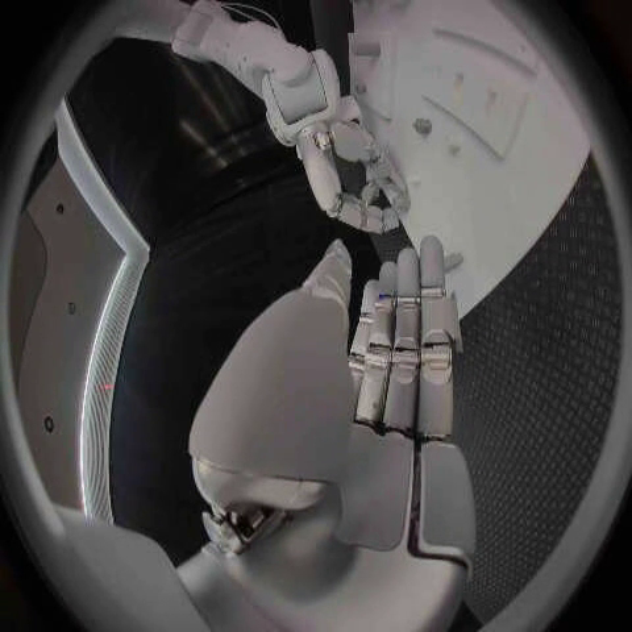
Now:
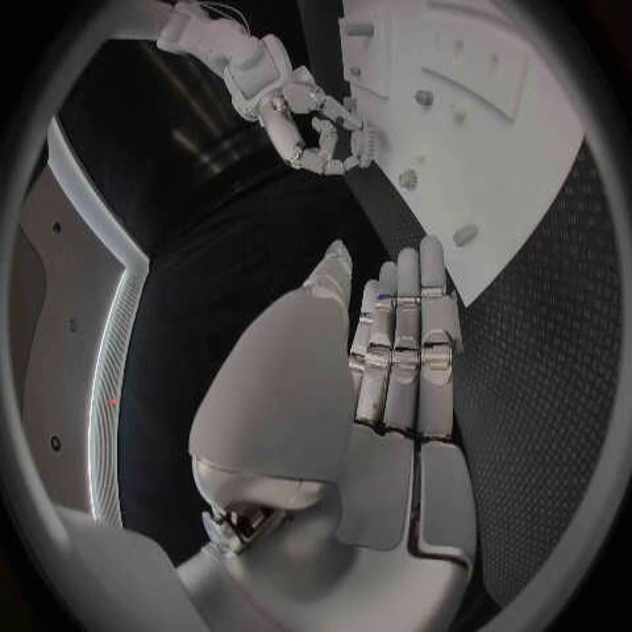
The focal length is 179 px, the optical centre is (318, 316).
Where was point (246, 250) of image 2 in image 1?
[247, 247]
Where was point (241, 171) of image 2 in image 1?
[246, 168]
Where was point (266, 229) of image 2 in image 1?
[268, 228]
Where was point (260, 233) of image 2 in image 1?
[261, 231]
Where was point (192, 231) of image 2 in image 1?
[195, 222]
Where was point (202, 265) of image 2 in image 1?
[202, 258]
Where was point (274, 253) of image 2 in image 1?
[274, 252]
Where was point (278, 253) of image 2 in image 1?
[278, 253]
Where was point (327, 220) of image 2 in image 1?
[328, 224]
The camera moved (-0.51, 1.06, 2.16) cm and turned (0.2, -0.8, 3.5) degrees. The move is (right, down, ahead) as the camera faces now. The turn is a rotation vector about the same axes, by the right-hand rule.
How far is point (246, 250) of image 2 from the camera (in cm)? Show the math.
Same point in image 1: (247, 247)
Lens distortion: too large to triangulate
Estimated depth ≈ 109.8 cm
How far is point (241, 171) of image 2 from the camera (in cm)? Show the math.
Same point in image 1: (246, 168)
Lens distortion: too large to triangulate
Estimated depth ≈ 127.8 cm
